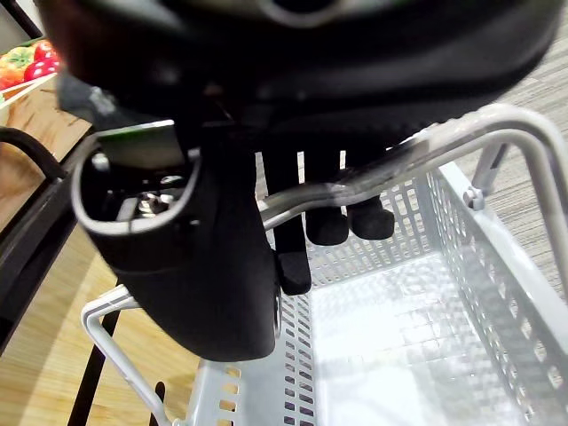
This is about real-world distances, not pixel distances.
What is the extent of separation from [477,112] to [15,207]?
0.35 meters

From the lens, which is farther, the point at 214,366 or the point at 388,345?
the point at 388,345

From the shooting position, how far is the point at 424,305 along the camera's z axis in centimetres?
31.4

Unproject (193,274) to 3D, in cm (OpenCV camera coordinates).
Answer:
(-2.2, 1.3, 6.1)

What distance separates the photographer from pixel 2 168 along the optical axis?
0.24 meters

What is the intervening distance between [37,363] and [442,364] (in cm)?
38.4

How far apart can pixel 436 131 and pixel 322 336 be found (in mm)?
333

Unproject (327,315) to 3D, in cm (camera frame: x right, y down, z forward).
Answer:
(5.0, 13.4, 36.1)

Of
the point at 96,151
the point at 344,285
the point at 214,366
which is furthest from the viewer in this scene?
the point at 344,285

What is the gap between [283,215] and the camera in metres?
0.09

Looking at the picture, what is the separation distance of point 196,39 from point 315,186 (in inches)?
2.07

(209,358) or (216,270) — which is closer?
(216,270)

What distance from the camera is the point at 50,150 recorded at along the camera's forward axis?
302mm

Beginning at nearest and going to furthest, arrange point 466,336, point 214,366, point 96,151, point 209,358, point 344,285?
point 96,151
point 209,358
point 214,366
point 466,336
point 344,285

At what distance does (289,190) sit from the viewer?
90 mm

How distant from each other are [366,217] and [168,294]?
7.4 cm

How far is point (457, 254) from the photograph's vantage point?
0.25 metres

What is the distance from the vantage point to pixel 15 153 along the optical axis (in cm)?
26.0

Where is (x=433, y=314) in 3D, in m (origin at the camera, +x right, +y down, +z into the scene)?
(0.163, 0.112, 0.306)

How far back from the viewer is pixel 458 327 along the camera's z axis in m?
0.29

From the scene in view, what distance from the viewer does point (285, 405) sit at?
0.27 meters

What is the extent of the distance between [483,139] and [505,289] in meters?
0.12

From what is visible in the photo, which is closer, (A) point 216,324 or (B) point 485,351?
(A) point 216,324
